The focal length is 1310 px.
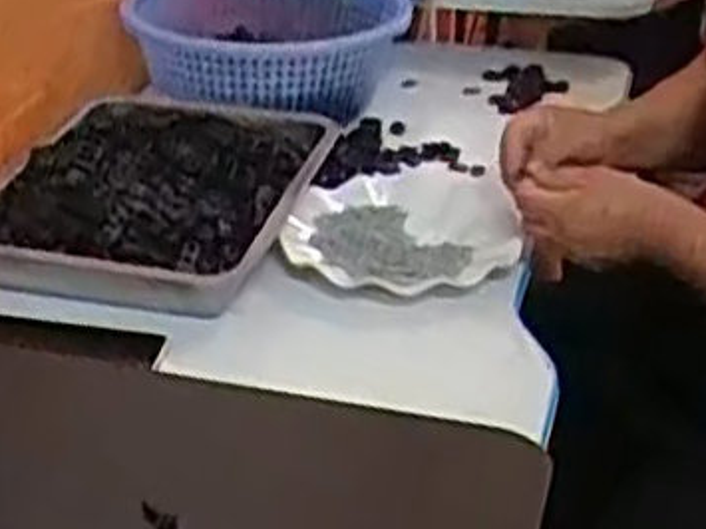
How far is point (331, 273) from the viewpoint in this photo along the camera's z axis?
0.983 metres

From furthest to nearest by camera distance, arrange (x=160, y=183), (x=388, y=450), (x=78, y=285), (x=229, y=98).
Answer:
1. (x=229, y=98)
2. (x=160, y=183)
3. (x=78, y=285)
4. (x=388, y=450)

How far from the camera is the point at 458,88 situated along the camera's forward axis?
1.418 metres

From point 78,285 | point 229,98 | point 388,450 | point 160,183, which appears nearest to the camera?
point 388,450

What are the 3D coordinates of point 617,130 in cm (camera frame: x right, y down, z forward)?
(21.3, -10.9, 107.4)

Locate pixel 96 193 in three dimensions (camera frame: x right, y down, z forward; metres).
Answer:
(-0.198, -0.054, 0.997)

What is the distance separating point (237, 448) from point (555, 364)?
0.292 meters

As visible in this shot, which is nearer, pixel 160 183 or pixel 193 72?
pixel 160 183

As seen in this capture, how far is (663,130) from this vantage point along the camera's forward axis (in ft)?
3.683

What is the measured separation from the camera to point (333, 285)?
973 millimetres

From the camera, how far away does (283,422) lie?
68.3 centimetres

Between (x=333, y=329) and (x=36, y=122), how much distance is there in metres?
0.364

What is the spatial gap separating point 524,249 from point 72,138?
1.275 ft

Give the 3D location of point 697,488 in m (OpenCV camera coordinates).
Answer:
(0.248, 0.162, 0.969)

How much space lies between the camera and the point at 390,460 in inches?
26.50

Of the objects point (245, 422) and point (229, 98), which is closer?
point (245, 422)

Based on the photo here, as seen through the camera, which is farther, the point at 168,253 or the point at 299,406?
the point at 168,253

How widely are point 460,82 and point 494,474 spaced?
0.832 m

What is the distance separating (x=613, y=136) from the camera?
1075mm

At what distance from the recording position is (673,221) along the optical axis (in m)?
0.917

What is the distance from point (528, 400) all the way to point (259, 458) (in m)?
0.293

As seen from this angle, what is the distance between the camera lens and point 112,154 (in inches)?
42.33

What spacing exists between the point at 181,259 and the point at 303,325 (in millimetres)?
106
